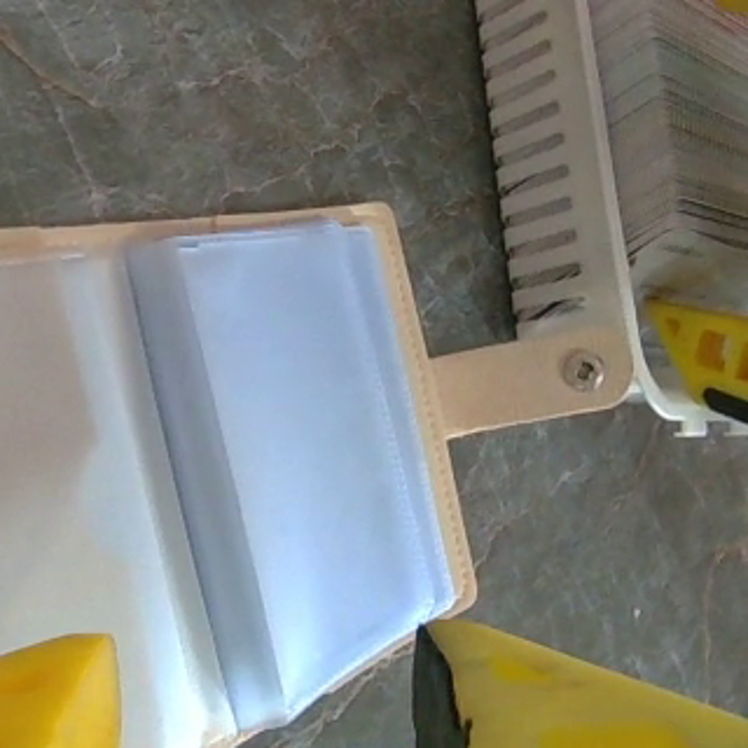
Q: Relative to where the hand is now, is the card holder at x=80, y=447 left or right?
A: Left
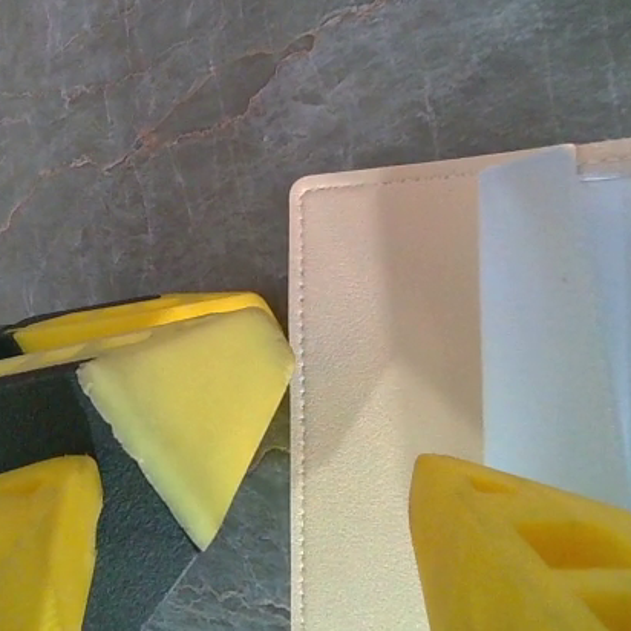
Q: Relative to where the hand is now, is the card holder at x=385, y=402 left or right?
A: Right
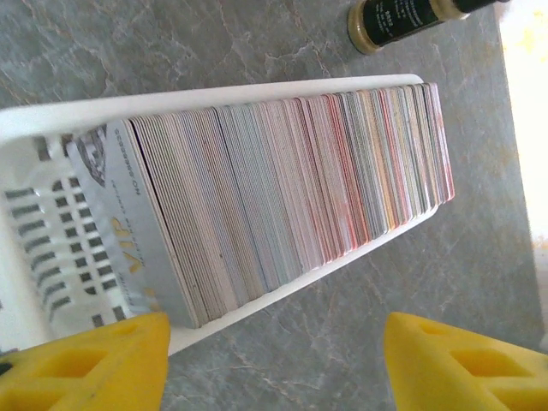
Q: Relative to where the hand is now, is the long white slotted tray at x=51, y=248 left or right?
A: Left
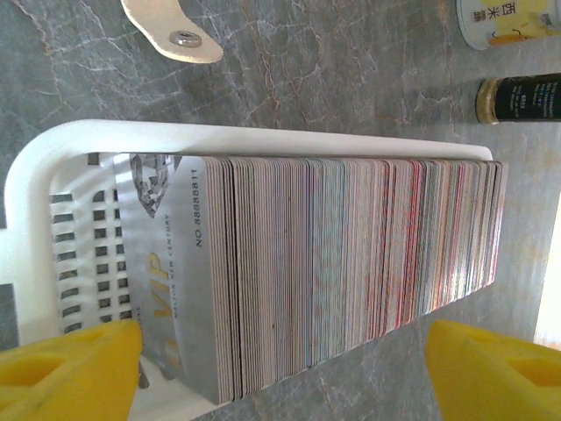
Q: Relative to where the hand is now, is the credit cards at x=351, y=263 left or right?
A: Right
